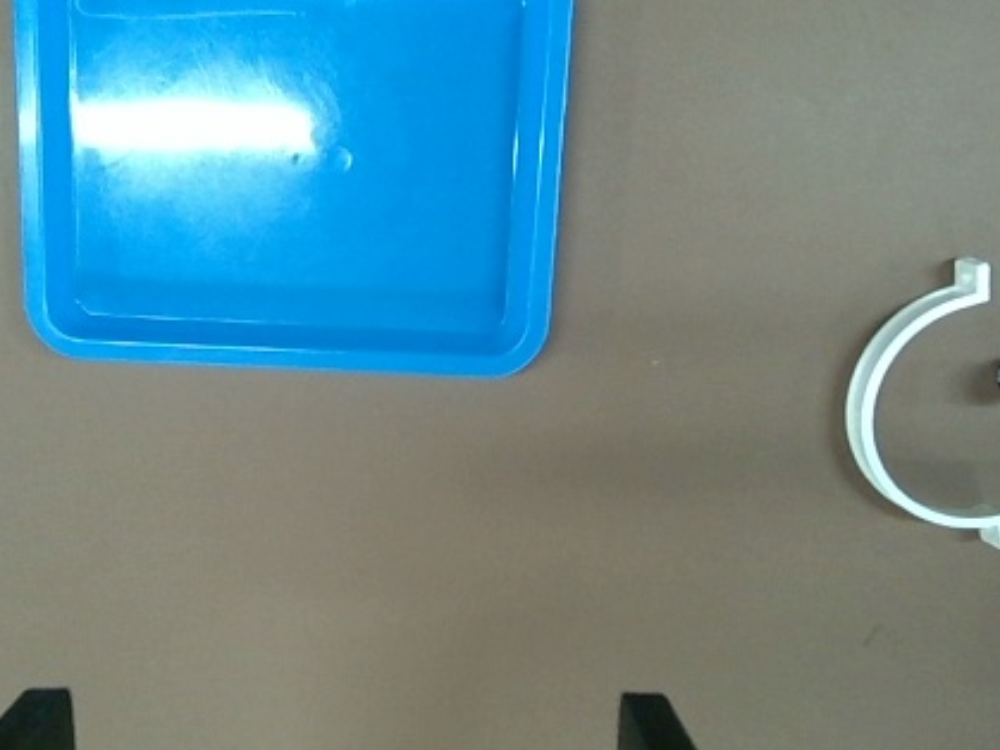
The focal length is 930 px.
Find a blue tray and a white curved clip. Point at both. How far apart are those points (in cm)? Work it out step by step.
Blue tray: at (292, 127), depth ≈ 58.8 cm
White curved clip: at (972, 275), depth ≈ 58.7 cm
Difference across the image ≈ 44.5 cm
Depth difference = 58.8 − 58.7 = 0.1 cm
Straight-line distance = √(difference across the image² + depth difference²) = √(44.5² + 0.1²) = 44.5 cm
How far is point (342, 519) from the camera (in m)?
0.642
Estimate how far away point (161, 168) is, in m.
0.593
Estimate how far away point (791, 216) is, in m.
0.600
